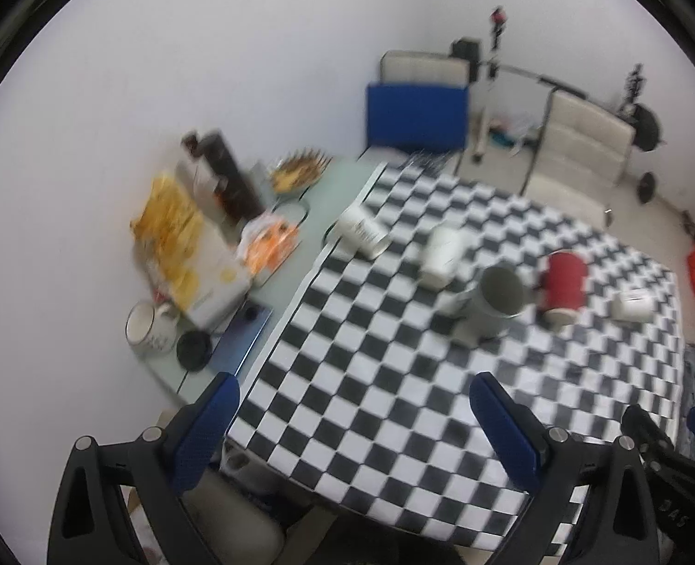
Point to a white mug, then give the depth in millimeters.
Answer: column 150, row 331, 494 mm
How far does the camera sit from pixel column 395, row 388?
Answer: 453 mm
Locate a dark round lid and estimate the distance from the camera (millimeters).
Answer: column 194, row 350, 530 mm
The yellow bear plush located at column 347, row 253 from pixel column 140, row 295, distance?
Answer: The camera can't see the yellow bear plush from here.
